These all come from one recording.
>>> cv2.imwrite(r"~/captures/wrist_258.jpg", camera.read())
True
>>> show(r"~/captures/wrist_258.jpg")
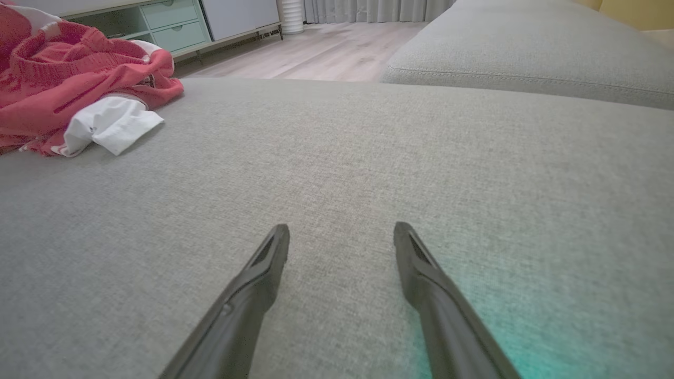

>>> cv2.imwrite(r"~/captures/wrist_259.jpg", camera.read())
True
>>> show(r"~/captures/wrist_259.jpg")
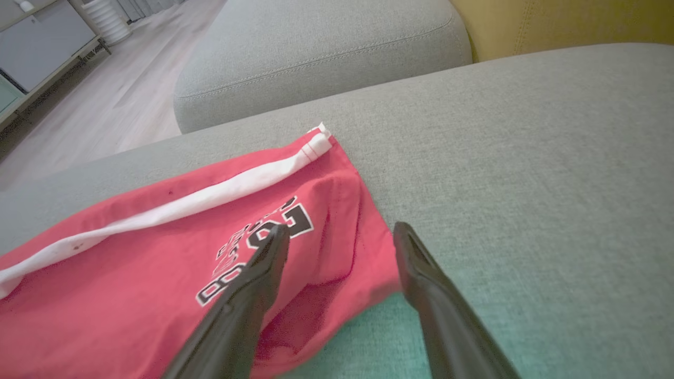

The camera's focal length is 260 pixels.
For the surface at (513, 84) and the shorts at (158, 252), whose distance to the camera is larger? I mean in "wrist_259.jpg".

surface at (513, 84)

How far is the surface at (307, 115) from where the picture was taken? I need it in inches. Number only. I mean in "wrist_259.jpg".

10.1

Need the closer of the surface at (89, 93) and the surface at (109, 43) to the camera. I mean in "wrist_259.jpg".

surface at (89, 93)

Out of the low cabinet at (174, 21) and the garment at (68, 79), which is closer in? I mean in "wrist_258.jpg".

garment

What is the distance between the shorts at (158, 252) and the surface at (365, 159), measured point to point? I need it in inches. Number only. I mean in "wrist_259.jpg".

6.1

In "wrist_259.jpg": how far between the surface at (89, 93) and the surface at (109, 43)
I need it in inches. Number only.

46.8

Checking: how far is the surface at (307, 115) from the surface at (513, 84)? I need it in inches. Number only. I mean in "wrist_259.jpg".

7.3

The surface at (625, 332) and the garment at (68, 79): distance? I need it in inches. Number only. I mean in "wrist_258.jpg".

15.1

